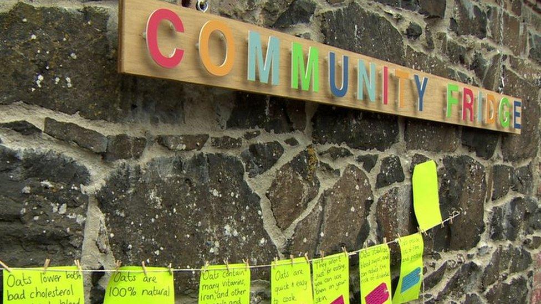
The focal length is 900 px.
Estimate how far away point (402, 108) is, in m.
2.219
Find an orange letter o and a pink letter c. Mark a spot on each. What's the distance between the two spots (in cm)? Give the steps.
Orange letter o: pixel (205, 47), depth ≈ 168.8 cm
Pink letter c: pixel (154, 37), depth ≈ 160.4 cm
Difference across the image ≈ 8.4 cm
Depth difference = 168.8 − 160.4 = 8.4 cm
Distance = √(difference across the image² + depth difference²) = √(8.4² + 8.4²) = 11.9 cm
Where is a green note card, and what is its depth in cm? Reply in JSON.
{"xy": [426, 195], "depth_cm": 242.7}
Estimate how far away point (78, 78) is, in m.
1.586
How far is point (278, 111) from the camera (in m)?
1.940
